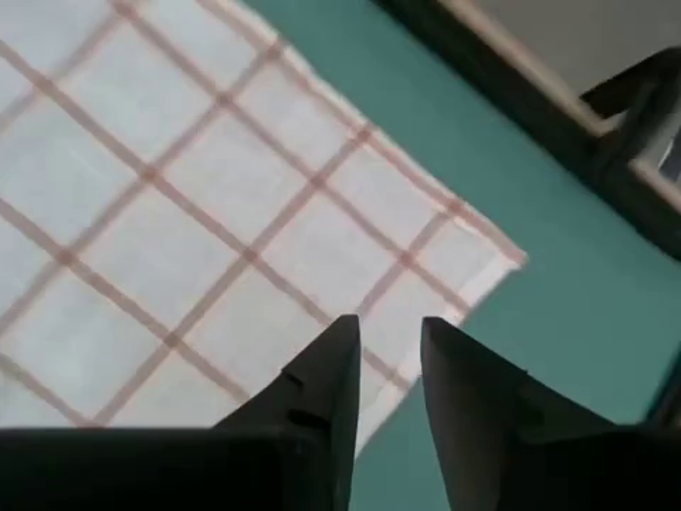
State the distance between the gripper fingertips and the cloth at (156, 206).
176 millimeters
